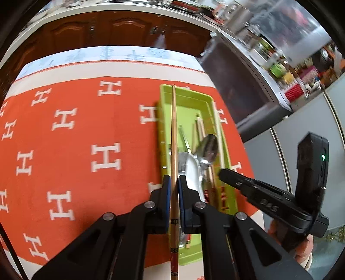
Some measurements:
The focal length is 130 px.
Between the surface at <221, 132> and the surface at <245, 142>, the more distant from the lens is the surface at <245, 142>.
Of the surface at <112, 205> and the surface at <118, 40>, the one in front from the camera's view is the surface at <112, 205>.
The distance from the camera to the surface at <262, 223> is 25.1 cm.
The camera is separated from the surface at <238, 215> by 6.2 cm.
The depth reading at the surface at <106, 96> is 22.8 cm.
